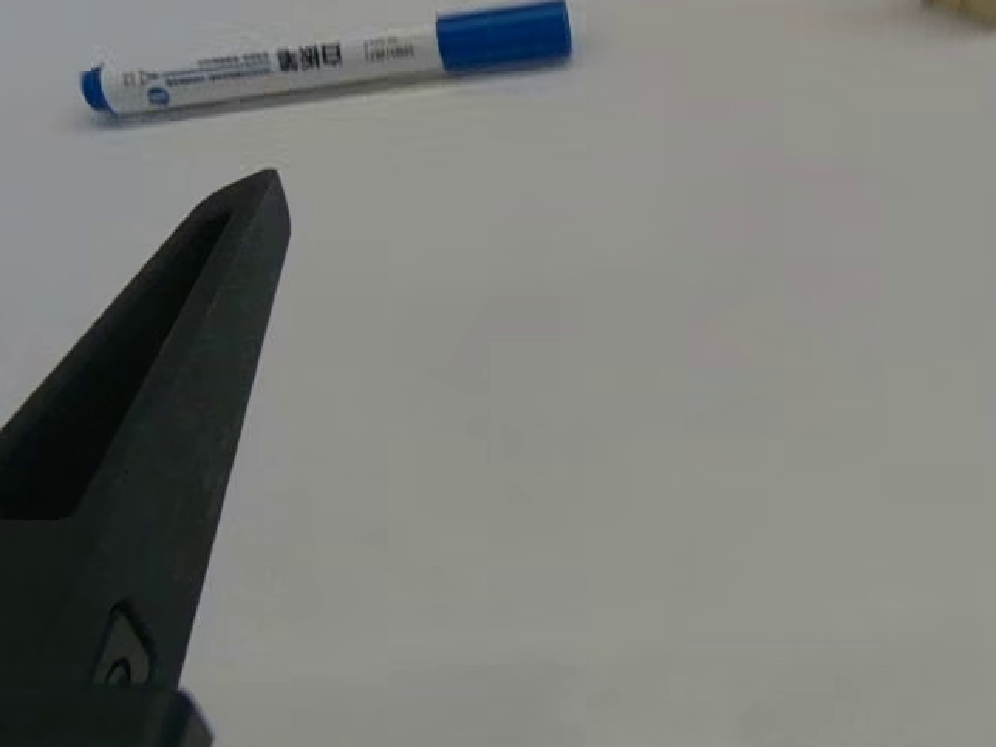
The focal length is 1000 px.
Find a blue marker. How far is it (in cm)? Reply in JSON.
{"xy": [500, 36], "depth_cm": 28.9}
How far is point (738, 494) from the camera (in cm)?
19.2
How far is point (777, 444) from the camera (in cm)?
19.8
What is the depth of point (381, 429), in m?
0.212
